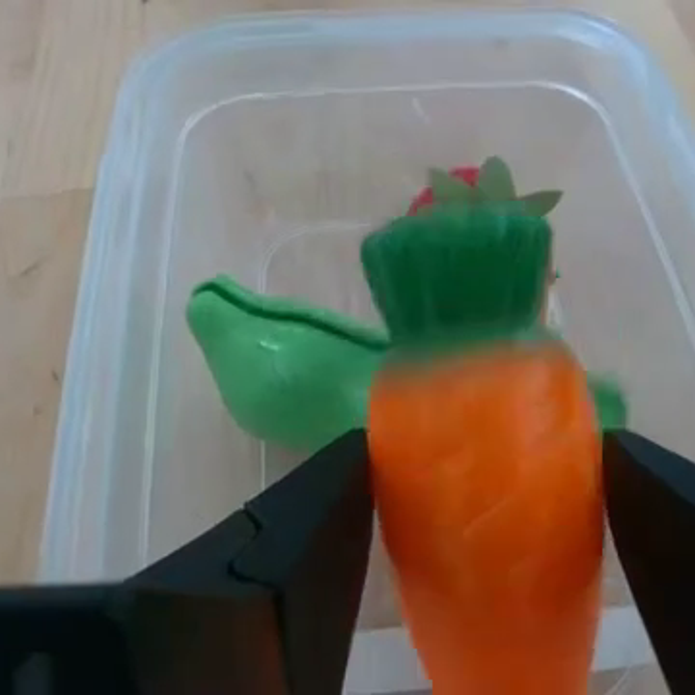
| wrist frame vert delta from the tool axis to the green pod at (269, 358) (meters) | 0.012 up |
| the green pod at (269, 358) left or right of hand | left |
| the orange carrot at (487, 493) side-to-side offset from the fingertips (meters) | 0.003 left |
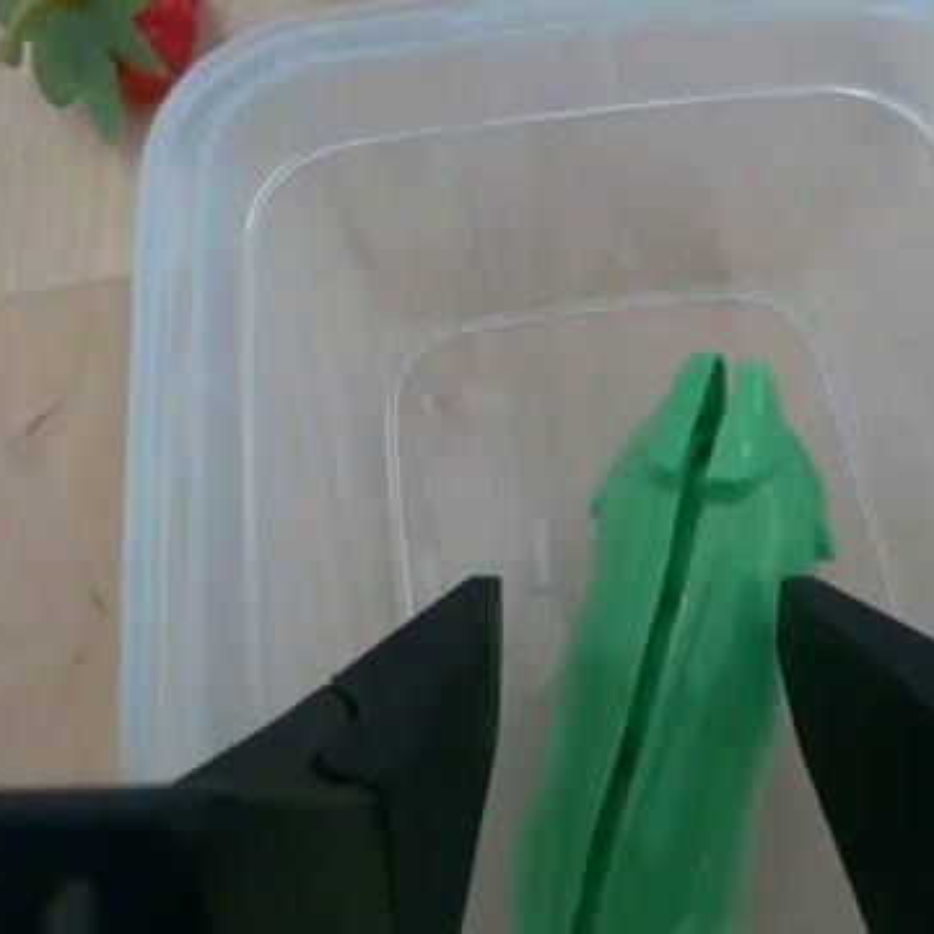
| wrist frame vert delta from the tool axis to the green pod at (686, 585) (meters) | 0.003 up |
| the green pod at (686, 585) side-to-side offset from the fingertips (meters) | 0.005 right |
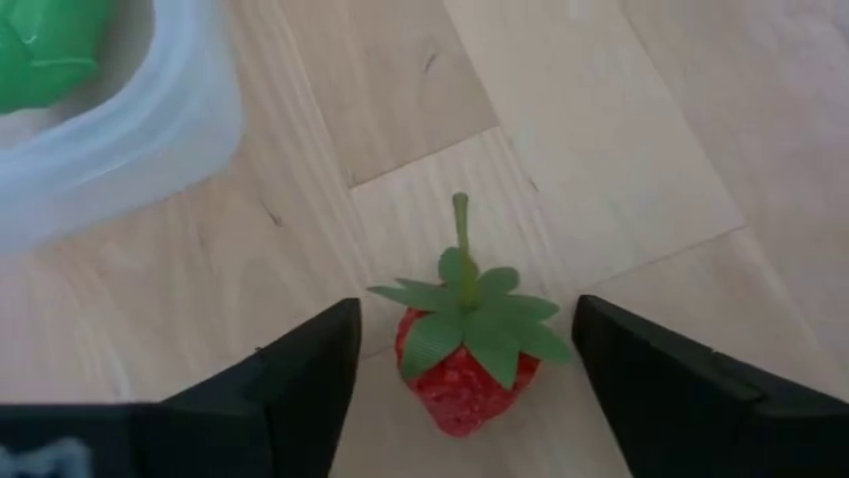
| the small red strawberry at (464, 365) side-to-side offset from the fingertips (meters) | 0.003 left |
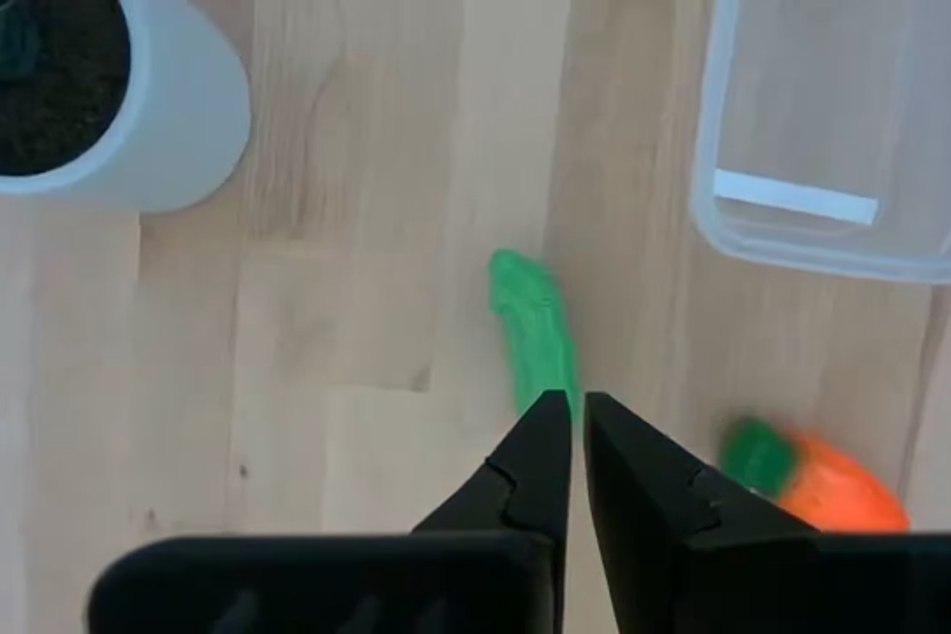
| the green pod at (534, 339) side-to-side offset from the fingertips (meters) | 0.008 left |
